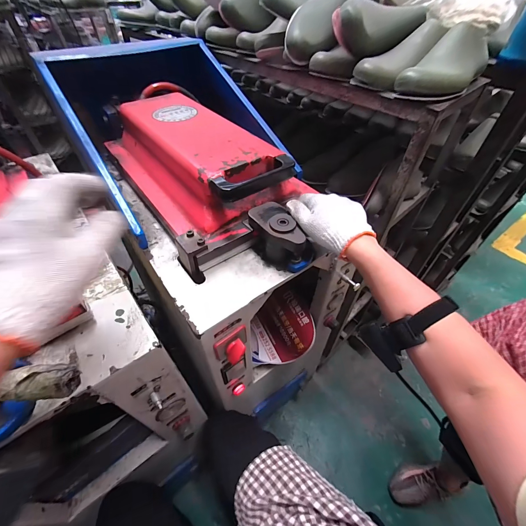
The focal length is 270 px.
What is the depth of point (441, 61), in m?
0.440
